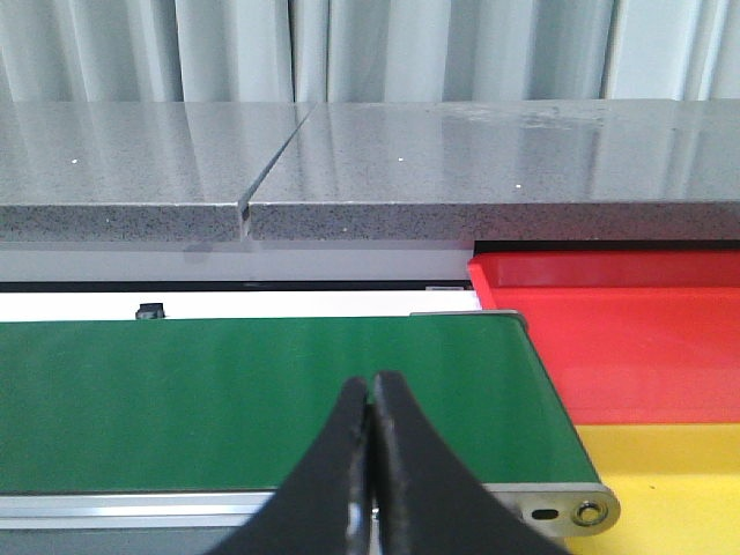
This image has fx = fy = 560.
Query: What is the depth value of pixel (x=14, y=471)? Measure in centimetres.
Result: approx. 25.7 centimetres
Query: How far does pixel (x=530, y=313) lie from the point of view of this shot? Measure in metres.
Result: approx. 0.511 metres
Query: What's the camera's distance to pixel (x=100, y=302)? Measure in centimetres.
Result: approx. 54.0 centimetres
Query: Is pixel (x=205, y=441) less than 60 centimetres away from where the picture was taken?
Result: yes
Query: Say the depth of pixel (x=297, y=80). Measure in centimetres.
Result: approx. 102.6 centimetres
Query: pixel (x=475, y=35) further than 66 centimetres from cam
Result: yes
